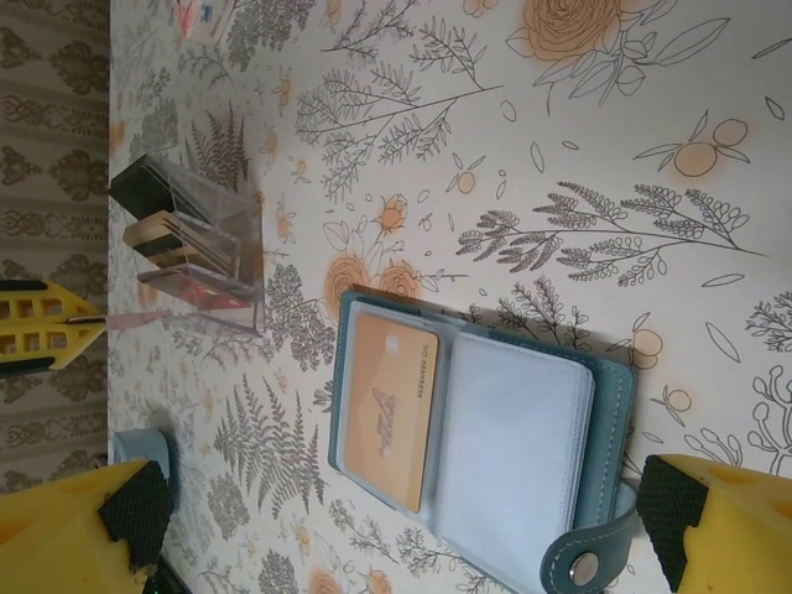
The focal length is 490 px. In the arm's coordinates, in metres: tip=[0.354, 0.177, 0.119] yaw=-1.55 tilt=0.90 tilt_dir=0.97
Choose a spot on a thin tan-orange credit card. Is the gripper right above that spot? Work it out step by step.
Thin tan-orange credit card: pixel (394, 355)
Spot straight below the gripper: (614, 405)
Offset right in the image ≈ -0.103 m
Offset up in the image ≈ 0.012 m
Image right, in the arm's axes = (cos(yaw), sin(yaw)) = (cos(-1.55), sin(-1.55)) = (0.021, -1.000)
Image up, in the arm's axes = (-sin(yaw), cos(yaw)) = (1.000, 0.021)
Move = offset right × image right + offset up × image up = -0.103 × (0.021, -1.000) + 0.012 × (1.000, 0.021) = (0.010, 0.103) m
Target = tip + move = (0.354, 0.177) + (0.010, 0.103) = (0.364, 0.280) m
Length of the move = √(0.010² + 0.103²) = 0.103 m
Lined up (within 0.02 m)? 0.103 ≥ 0.02, so no
